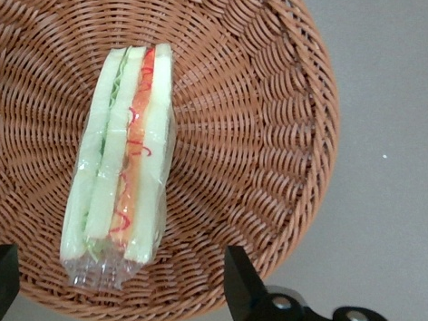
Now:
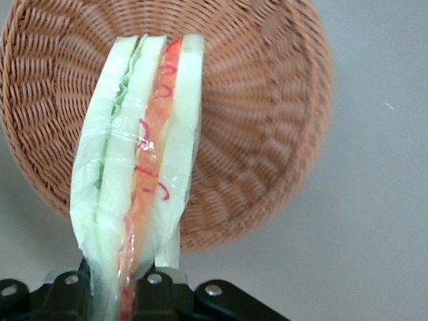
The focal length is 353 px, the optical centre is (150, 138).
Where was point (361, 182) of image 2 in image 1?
[349, 236]
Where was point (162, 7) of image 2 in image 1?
[138, 25]
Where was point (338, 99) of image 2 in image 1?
hidden
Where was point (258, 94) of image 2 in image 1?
[245, 136]
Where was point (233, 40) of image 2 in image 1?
[220, 71]
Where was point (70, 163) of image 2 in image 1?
[12, 207]
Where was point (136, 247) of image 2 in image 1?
moved
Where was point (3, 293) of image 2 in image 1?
on the gripper
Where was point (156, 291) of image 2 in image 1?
on the gripper
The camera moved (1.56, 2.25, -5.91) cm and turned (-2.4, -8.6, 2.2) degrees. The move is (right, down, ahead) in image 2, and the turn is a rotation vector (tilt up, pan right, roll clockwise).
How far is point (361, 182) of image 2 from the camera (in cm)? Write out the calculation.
Match in image 1: (349, 236)
Lens distortion: small
Corrected for the turn = (349, 236) rotated by (2.4, 8.6, -2.2) degrees = (427, 220)
Disparity in x = 427 - 361 = 66 px
Pixels from centre = 427 - 150 = 277 px
Depth = (focal length * move right - pixels from centre * move ahead) / disparity = (353 * 1.56 - 277 * (-5.91)) / 66 = (550.68 - (-1637.07)) / 66 = 2187.75 / 66 = 33.1 cm
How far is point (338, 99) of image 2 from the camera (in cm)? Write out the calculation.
Match in image 1: hidden, so can't triangulate
Depth by eye ≈ 32.0 cm
